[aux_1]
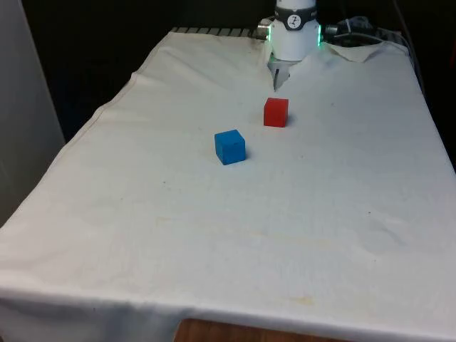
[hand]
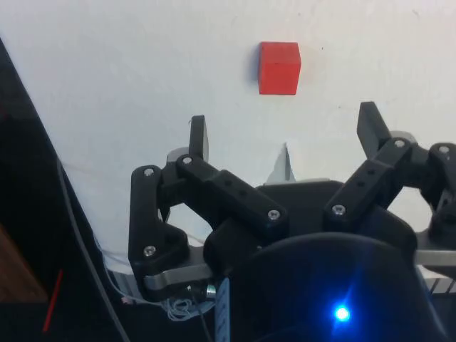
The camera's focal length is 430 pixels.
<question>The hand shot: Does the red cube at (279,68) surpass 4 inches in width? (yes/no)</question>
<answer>no</answer>
